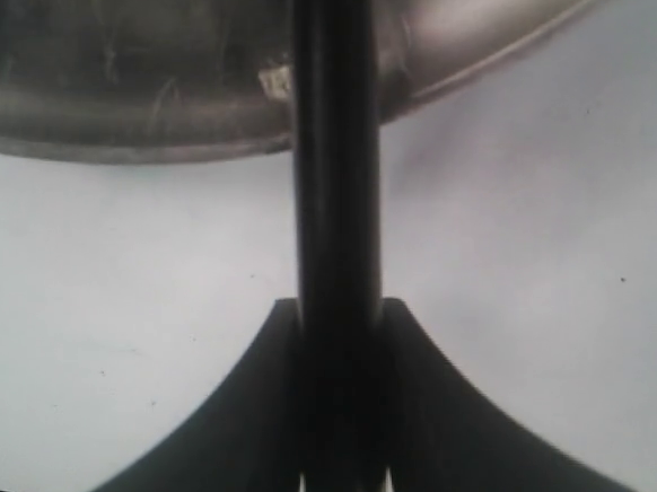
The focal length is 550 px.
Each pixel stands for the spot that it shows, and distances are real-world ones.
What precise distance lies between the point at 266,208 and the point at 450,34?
5.9 centimetres

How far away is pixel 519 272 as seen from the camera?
0.501 ft

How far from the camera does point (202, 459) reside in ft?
0.218

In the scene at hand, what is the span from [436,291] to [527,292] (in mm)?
26

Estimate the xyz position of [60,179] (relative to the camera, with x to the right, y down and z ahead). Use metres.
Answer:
(-0.064, -0.016, 0.133)

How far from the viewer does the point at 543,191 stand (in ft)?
0.453

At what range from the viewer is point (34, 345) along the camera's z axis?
0.162m

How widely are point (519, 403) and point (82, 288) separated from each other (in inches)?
5.39

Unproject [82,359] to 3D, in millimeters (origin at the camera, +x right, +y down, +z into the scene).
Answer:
(-72, 33, 166)

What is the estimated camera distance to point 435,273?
0.499 feet

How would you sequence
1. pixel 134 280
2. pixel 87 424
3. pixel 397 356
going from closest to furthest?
pixel 397 356 < pixel 134 280 < pixel 87 424

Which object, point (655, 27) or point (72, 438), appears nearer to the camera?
point (655, 27)

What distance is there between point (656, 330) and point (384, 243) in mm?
88

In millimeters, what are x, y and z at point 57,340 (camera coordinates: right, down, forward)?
(-77, 27, 161)

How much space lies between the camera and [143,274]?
149 millimetres

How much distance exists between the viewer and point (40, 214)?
5.46 inches

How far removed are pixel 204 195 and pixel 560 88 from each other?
0.086m

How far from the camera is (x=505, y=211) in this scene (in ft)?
0.464

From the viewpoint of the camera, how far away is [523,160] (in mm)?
133

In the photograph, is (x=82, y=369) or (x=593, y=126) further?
(x=82, y=369)

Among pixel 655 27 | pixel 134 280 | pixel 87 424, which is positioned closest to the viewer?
pixel 655 27

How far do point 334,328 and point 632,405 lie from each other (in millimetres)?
135

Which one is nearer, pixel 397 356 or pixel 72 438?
pixel 397 356
